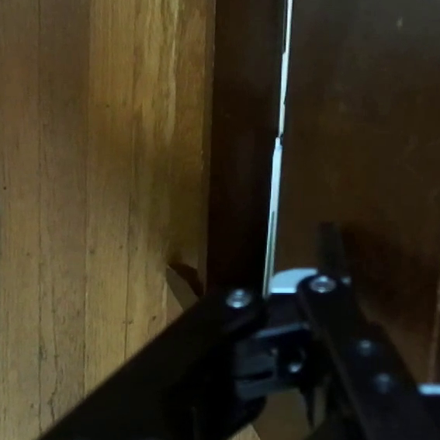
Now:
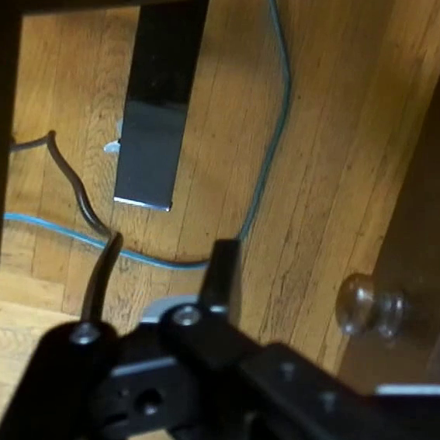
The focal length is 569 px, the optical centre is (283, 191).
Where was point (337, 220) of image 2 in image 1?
[97, 314]
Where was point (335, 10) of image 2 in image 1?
[20, 80]
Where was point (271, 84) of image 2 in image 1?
out of view
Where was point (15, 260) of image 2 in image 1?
out of view
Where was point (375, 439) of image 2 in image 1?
on the gripper
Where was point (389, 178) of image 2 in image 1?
[143, 250]
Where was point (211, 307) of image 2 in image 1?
on the gripper
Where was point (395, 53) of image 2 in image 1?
[107, 114]
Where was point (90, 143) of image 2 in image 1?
out of view
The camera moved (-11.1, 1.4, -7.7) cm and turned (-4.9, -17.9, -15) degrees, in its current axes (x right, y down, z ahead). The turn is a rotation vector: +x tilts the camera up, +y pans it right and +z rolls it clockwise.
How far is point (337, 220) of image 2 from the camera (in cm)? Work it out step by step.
In image 1: (97, 314)
Lens distortion: small
With the camera's turn undone = (97, 314) rotated by (4.9, 17.9, 15) degrees = (263, 232)
Parallax in x = 263 − 337 = -74 px
Pixels from centre = 263 − 283 = -20 px
Depth = (focal length × move right − pixels from centre × move ahead) / parallax = (569 × (-11.1) − (-20) × (-7.7)) / (-74) = (-6315.9 − 154) / (-74) = -6469.9 / (-74) = 87.4 cm
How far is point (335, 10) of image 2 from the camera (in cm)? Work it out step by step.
In image 1: (20, 80)
Lens distortion: small
With the camera's turn undone = (20, 80) rotated by (4.9, 17.9, 15) degrees = (249, 1)
Parallax in x = 249 − 335 = -86 px
Pixels from centre = 249 − 283 = -34 px
Depth = (focal length × move right − pixels from centre × move ahead) / parallax = (569 × (-11.1) − (-34) × (-7.7)) / (-86) = (-6315.9 − 261.8) / (-86) = -6577.7 / (-86) = 76.5 cm
